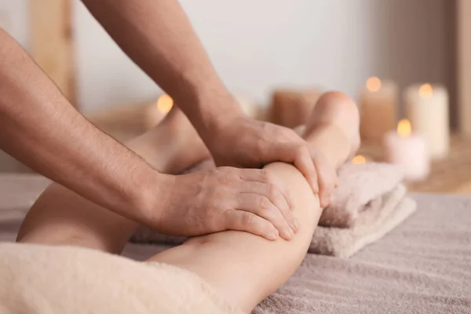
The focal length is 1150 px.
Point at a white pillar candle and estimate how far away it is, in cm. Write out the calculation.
Location: (429, 116)
Edge pixels: (420, 85), (442, 156)
Apparent span = sqrt((442 - 420)^2 + (156 - 85)^2) = 74 px
Real span: about 15.5 cm
Depth = focal length * real span / apparent span = 1150 * 15.5 / 74 = 240.9 cm
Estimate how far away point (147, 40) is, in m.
1.671
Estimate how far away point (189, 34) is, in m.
1.682
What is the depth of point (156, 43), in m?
1.668
